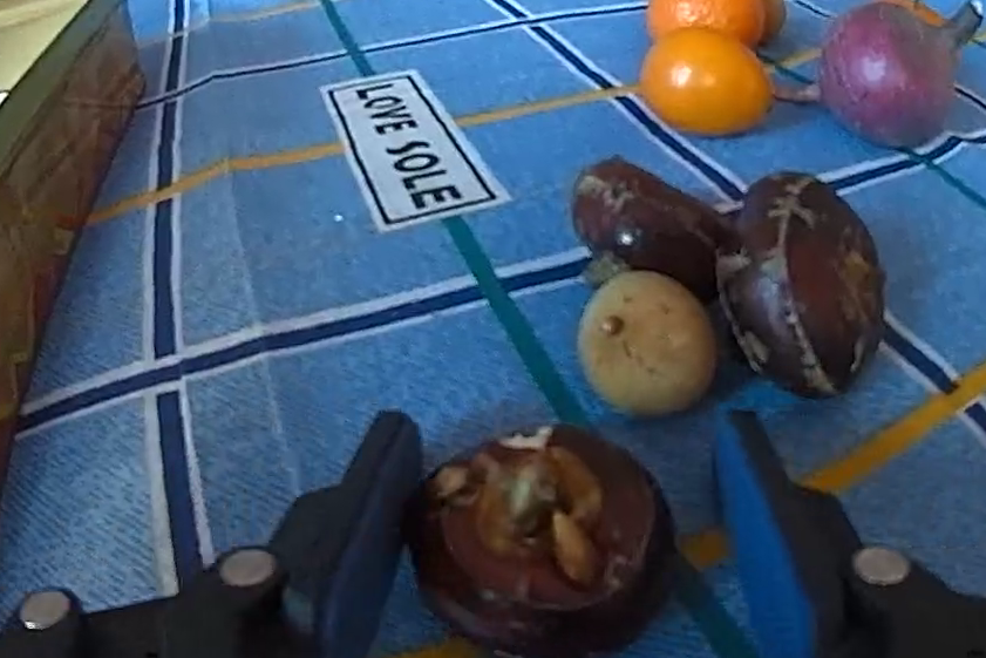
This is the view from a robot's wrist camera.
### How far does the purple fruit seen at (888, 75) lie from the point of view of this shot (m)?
Roughly 0.208 metres.

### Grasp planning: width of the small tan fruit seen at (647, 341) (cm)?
Roughly 2.6 centimetres.

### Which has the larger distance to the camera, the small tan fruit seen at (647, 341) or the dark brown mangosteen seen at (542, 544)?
The small tan fruit.

